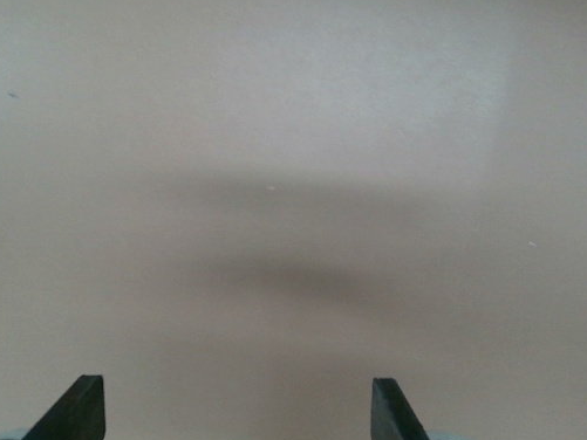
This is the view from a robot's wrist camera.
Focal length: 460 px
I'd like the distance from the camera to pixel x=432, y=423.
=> About 522 mm from the camera.
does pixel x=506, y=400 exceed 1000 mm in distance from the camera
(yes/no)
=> no
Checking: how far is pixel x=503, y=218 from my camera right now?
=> Somewhere near 470 mm.
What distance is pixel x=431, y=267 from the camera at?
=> Roughly 487 mm.
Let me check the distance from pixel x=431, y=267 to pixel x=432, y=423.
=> I'd say 184 mm.
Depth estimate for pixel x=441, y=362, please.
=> Its depth is about 507 mm.
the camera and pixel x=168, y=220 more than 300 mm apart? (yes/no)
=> yes
